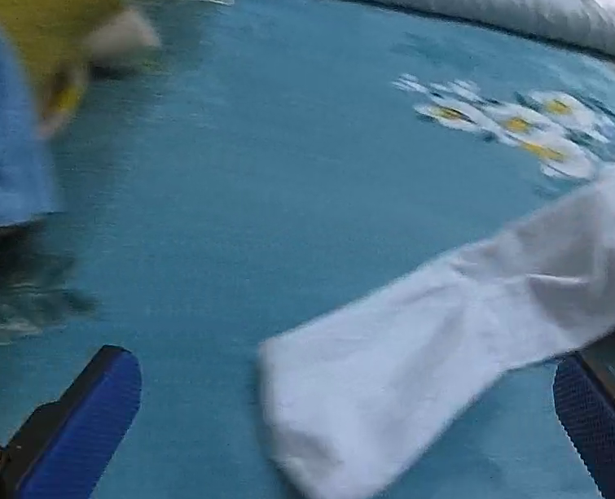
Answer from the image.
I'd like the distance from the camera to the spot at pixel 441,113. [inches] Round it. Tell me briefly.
The spot at pixel 441,113 sits 16 inches from the camera.
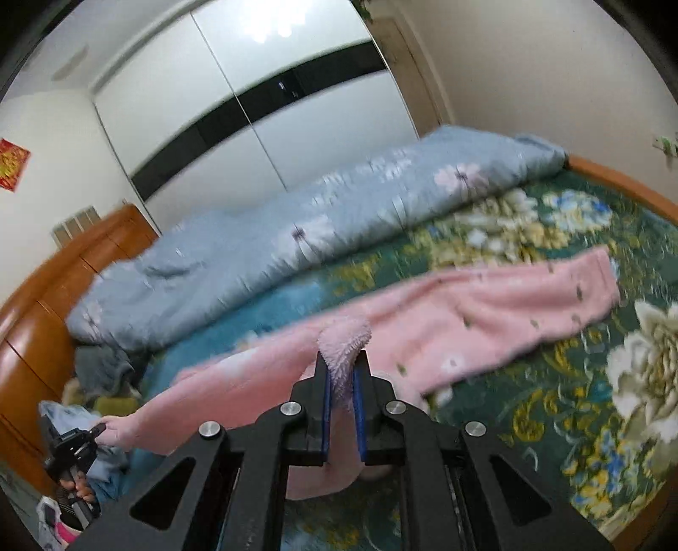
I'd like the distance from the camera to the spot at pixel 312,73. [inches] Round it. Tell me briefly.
The spot at pixel 312,73 sits 50 inches from the camera.
